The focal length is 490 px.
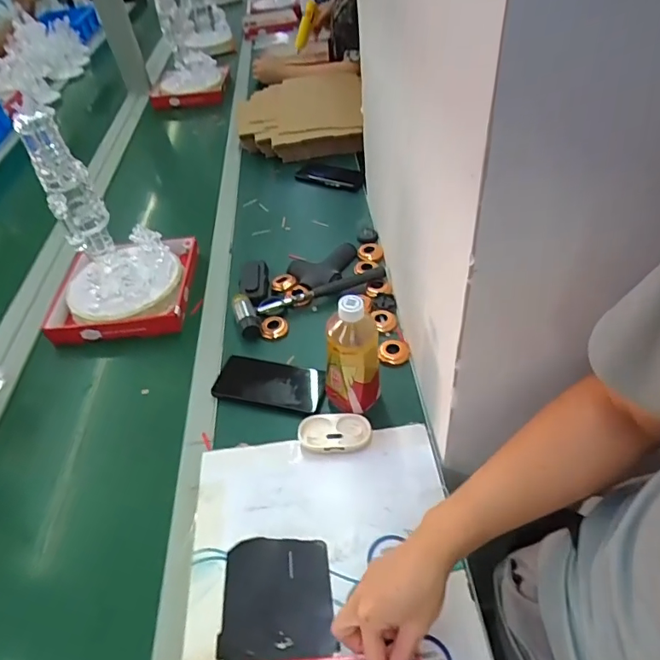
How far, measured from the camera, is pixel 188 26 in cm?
203.0

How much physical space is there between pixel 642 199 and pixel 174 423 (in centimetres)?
70.2

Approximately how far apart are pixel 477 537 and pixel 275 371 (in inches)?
15.51

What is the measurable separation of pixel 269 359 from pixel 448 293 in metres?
0.347

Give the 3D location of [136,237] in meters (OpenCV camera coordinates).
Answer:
(-0.364, -0.174, 0.912)

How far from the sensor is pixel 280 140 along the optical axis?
1.209 meters

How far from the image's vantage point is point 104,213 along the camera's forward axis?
32.33 inches

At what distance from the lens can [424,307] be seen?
60.9 cm

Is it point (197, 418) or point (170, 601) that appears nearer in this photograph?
point (170, 601)

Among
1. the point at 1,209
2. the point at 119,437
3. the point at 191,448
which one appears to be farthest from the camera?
the point at 1,209

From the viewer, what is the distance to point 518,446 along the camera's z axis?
0.428 meters

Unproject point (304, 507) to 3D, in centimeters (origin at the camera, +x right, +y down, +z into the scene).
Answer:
(-3.1, 21.9, 59.8)

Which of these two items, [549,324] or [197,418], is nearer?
[549,324]

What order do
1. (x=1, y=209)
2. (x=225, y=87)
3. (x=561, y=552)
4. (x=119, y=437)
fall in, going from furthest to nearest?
1. (x=225, y=87)
2. (x=1, y=209)
3. (x=119, y=437)
4. (x=561, y=552)

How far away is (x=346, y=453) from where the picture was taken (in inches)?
25.09

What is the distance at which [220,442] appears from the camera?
674 millimetres

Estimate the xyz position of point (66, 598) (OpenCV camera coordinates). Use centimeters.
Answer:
(-39.2, 40.0, 72.4)

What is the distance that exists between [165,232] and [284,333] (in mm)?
1772

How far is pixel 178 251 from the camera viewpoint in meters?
0.973

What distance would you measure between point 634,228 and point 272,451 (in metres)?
0.487

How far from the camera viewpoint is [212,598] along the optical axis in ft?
1.752

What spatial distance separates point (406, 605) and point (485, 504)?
11.1 cm

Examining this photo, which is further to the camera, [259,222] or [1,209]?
[1,209]
